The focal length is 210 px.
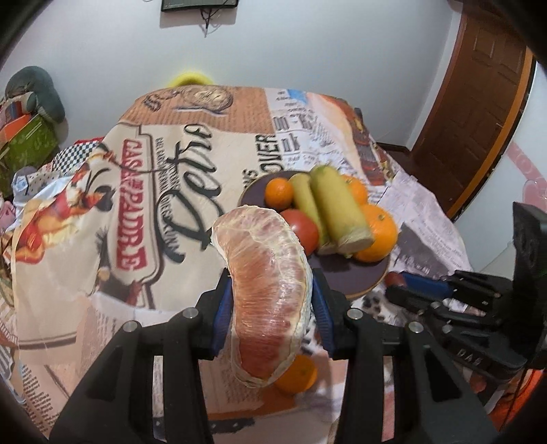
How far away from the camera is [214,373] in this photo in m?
0.132

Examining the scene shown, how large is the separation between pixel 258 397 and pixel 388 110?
2024 mm

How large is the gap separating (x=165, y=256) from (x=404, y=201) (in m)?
0.380

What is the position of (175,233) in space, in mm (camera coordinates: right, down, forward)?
(-109, 15, 212)

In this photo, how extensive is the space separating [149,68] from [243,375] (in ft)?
4.390

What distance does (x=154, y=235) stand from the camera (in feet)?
0.677

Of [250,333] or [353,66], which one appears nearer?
[250,333]

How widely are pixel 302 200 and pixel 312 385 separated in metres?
0.195

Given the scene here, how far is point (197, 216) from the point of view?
0.235 metres

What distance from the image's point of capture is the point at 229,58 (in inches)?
35.98

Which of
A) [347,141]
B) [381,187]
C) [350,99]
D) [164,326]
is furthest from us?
[350,99]

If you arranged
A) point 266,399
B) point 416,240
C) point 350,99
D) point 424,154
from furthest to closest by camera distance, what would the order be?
point 424,154 > point 350,99 > point 416,240 > point 266,399

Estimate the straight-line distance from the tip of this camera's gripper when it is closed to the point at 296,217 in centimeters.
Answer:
7.6

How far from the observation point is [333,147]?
0.389 metres

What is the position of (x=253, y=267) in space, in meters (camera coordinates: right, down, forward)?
(-0.011, 0.025, 0.107)

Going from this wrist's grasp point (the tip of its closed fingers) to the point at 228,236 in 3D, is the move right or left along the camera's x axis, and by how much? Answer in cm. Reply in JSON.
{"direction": "left", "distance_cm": 2.6}

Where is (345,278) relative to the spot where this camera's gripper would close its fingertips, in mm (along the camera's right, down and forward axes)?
(76, 28, 79)

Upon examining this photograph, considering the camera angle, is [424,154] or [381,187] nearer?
[381,187]

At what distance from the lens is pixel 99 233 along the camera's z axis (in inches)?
7.04

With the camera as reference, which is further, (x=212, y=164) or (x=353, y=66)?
(x=353, y=66)

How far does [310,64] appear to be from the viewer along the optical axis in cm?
105.6

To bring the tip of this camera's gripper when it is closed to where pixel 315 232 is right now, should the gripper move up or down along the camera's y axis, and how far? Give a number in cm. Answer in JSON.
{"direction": "up", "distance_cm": 2.3}

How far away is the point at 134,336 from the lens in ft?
0.187

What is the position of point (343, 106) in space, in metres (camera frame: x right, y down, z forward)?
(0.198, -0.327, 0.520)

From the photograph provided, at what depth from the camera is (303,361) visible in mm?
134

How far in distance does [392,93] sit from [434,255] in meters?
1.725

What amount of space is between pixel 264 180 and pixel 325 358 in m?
0.221
